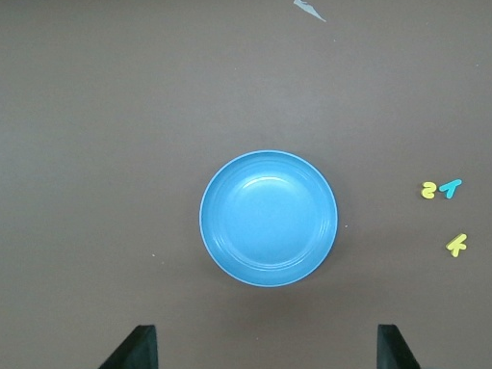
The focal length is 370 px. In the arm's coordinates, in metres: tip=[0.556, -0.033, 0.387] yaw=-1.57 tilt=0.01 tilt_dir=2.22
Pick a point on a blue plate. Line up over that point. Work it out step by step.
Blue plate: pixel (268, 219)
Going straight down, the gripper lands at: (287, 209)
Gap right in the image ≈ -0.028 m
Gap up in the image ≈ -0.014 m
Image right, in the arm's axes = (cos(yaw), sin(yaw)) = (cos(-1.57), sin(-1.57)) = (0.001, -1.000)
Image up, in the arm's axes = (-sin(yaw), cos(yaw)) = (1.000, 0.001)
Move = gap right × image right + gap up × image up = -0.028 × (0.001, -1.000) + (-0.014) × (1.000, 0.001) = (-0.014, 0.028) m
Target = tip + move = (0.556, -0.033) + (-0.014, 0.028) = (0.542, -0.005) m
Length of the move = √((-0.014)² + 0.028²) = 0.031 m
Lined up before the move (within 0.02 m)? 0.031 ≥ 0.02, so no
